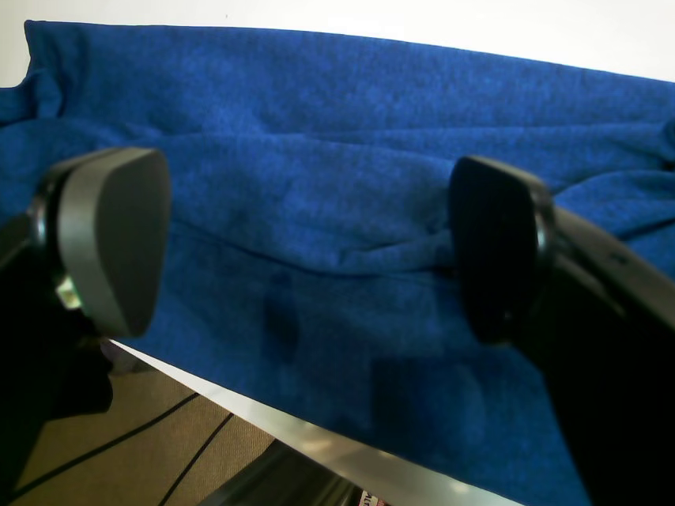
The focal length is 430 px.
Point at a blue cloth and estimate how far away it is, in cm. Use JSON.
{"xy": [311, 126], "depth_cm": 24.7}
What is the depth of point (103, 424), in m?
1.25
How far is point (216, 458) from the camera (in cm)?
109.2
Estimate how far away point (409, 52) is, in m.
0.23
